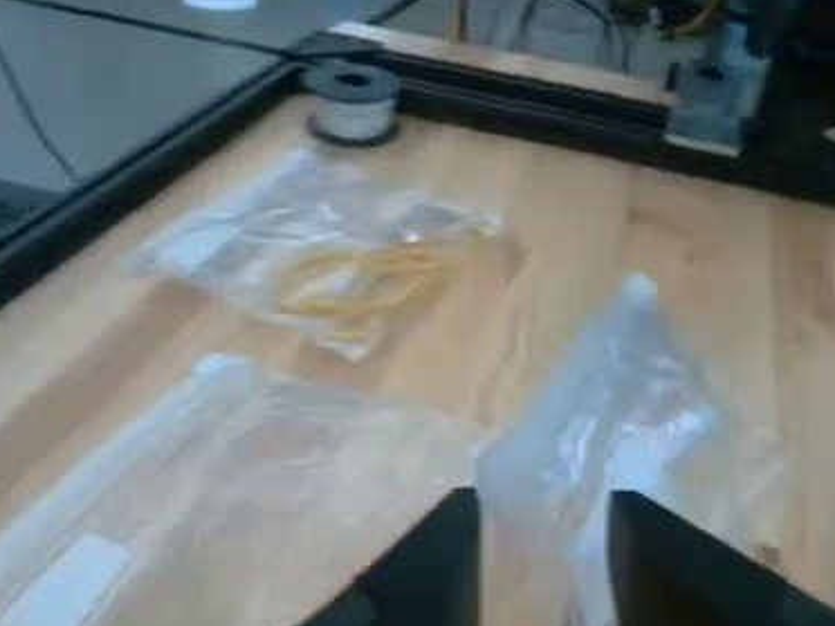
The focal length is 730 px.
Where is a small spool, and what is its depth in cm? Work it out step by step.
Pixel: (355, 90)
Opposite edges: (315, 104), (393, 104)
Apparent span = 393 - 315 = 78 px
True span ≈ 5.3 cm
Depth = focal length * true span / apparent span = 730 * 5.3 / 78 = 49.6 cm
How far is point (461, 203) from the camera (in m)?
0.46
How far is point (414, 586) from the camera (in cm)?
7.3
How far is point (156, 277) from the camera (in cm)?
36.8
